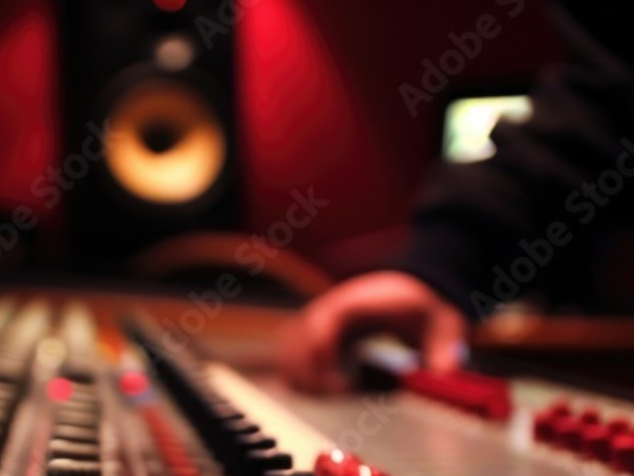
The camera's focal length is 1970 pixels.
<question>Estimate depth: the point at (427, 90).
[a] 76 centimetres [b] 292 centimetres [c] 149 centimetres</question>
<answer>b</answer>
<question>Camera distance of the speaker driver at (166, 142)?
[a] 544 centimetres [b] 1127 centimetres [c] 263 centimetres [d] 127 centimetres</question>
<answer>c</answer>
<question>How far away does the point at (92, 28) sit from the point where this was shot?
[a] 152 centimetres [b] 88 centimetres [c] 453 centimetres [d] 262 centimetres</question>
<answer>d</answer>
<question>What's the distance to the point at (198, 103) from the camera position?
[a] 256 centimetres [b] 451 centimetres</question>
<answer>a</answer>
